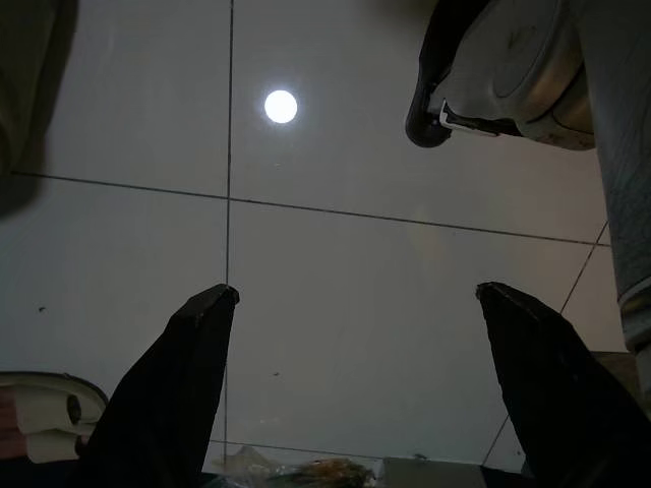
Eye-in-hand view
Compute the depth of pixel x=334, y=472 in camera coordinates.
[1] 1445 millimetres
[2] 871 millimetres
2
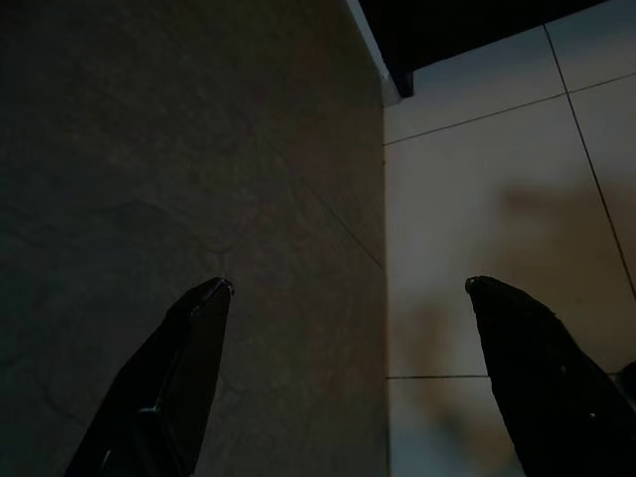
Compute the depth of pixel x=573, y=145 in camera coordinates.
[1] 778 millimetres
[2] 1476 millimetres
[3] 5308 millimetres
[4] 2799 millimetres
1
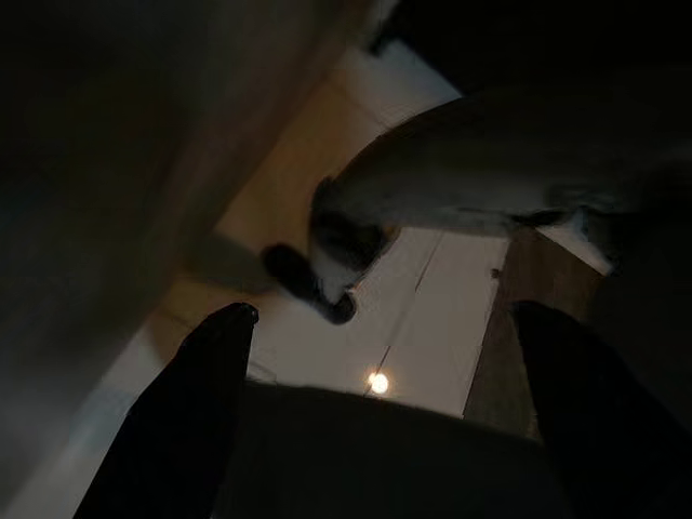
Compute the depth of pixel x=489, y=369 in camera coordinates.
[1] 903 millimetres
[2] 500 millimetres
1
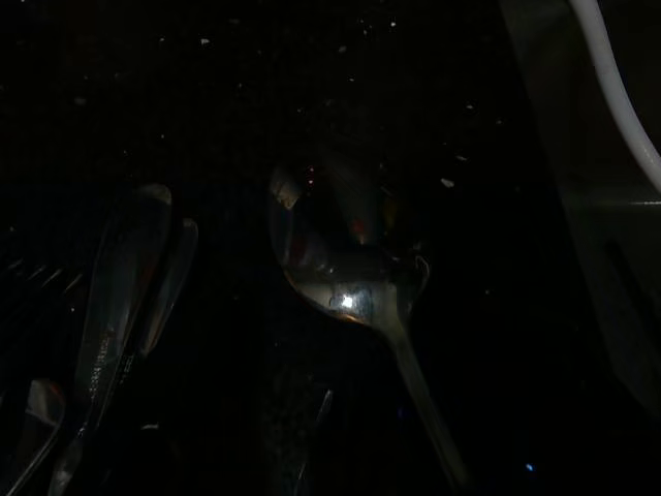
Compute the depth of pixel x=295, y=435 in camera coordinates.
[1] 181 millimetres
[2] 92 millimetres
2
